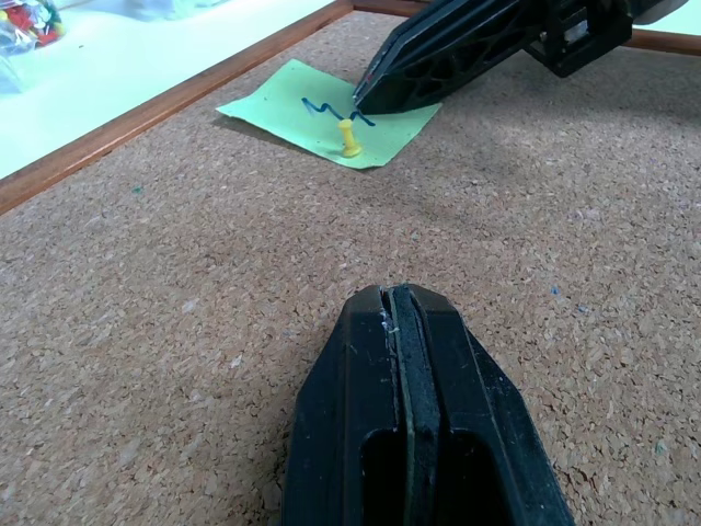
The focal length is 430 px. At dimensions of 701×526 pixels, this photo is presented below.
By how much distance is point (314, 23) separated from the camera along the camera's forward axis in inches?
10.18

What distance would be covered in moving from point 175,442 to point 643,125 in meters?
0.187

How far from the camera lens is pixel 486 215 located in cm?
13.4

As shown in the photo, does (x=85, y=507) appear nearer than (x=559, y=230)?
Yes

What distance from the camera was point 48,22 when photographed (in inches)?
12.18

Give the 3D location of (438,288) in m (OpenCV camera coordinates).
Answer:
(0.023, 0.006, 0.115)

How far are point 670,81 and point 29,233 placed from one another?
0.257 m

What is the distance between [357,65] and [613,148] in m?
0.126

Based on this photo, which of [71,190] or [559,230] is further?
[71,190]

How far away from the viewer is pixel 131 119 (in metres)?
0.190

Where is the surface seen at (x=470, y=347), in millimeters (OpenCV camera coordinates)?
(21, 14, 76)

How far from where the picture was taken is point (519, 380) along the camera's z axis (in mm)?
96

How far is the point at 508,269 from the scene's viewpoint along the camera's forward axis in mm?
118

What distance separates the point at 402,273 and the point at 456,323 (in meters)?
0.040

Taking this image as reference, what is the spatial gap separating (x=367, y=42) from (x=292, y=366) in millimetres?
202

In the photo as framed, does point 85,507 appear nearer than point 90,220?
Yes

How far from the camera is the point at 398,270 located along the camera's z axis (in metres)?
0.121

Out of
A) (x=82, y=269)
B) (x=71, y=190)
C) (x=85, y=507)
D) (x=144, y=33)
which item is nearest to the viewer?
(x=85, y=507)

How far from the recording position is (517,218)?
13.2 centimetres

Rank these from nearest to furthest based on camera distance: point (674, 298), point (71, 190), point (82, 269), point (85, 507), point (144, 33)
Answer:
point (85, 507), point (674, 298), point (82, 269), point (71, 190), point (144, 33)

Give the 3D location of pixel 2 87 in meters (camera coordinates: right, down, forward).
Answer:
(-0.209, -0.107, 0.255)

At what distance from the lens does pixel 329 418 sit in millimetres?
66

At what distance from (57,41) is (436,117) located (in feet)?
1.024
